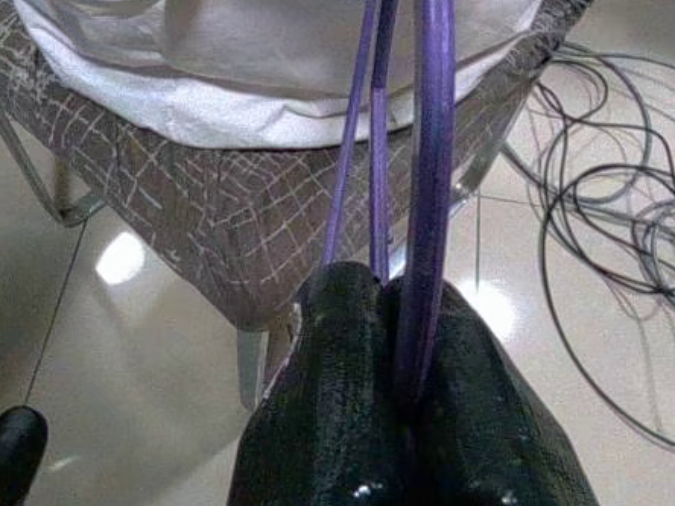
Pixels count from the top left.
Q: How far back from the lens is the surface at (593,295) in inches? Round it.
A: 34 inches
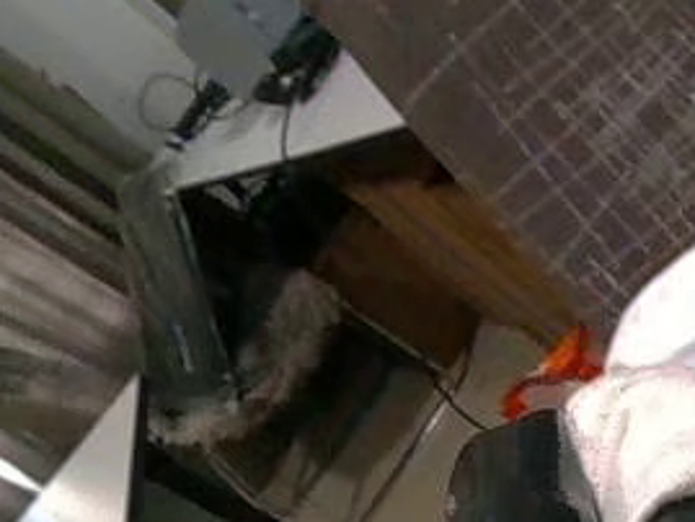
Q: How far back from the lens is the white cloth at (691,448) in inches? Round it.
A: 3 inches
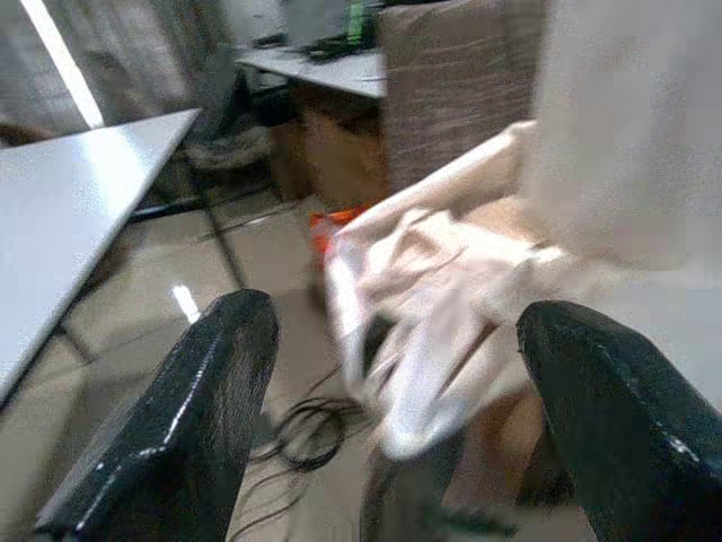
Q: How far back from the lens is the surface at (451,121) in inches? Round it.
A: 25 inches
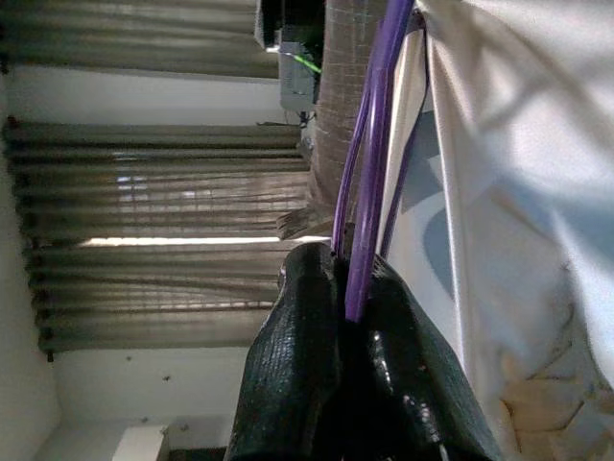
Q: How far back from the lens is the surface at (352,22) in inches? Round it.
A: 18 inches
